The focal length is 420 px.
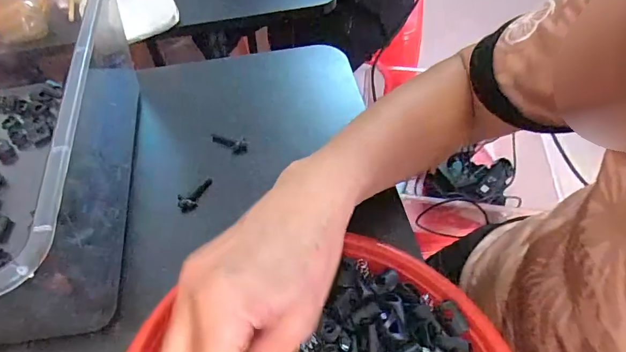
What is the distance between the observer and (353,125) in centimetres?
29.2

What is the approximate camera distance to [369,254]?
0.983ft

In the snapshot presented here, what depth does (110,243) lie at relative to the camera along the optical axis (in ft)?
0.994

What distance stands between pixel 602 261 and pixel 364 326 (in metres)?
0.146

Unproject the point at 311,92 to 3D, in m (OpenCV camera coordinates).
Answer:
(-0.004, -0.099, 0.486)

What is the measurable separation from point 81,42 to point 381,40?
2.501ft

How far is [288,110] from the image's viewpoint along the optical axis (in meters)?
0.495

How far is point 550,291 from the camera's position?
0.324 m

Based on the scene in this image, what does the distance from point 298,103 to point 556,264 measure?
0.295 metres

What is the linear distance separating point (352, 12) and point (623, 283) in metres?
0.672

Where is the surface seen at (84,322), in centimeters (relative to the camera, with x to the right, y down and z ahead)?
(-15.8, 10.1, 27.7)

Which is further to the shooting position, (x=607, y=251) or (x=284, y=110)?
(x=284, y=110)

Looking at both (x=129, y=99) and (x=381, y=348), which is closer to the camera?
(x=381, y=348)

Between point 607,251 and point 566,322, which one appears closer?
point 607,251

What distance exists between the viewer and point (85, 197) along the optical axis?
1.007 feet

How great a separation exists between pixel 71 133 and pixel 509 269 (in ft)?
1.212

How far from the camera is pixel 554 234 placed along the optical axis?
35.9 centimetres

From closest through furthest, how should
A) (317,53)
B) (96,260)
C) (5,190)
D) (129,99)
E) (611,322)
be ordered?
(611,322) → (96,260) → (5,190) → (129,99) → (317,53)

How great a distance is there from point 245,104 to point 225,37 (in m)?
0.113

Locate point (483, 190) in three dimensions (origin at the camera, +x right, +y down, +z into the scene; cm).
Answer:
(29.4, 2.3, 76.3)

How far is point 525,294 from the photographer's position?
1.137 ft

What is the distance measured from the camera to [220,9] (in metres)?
0.731

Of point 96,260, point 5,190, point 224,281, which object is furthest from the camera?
point 5,190
